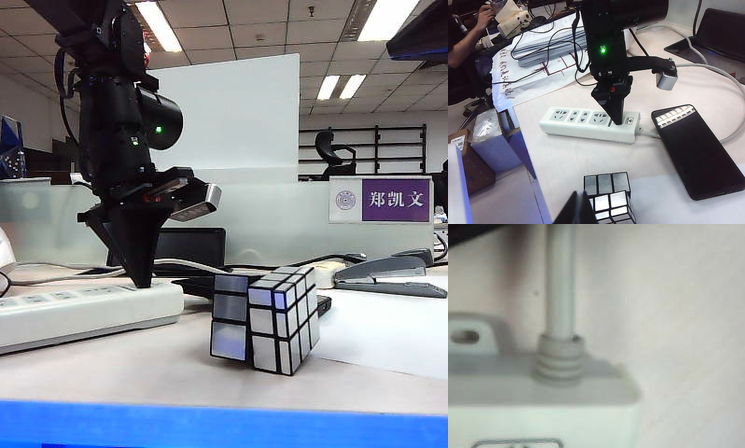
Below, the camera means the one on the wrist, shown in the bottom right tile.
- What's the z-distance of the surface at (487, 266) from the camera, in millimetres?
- 95 mm
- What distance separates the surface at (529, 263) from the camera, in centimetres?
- 9.6 cm
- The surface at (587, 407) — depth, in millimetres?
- 95 mm
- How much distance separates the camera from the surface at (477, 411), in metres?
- 0.088 m
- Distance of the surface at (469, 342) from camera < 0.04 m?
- no
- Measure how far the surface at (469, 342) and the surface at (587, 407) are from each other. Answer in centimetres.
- 3.0 cm
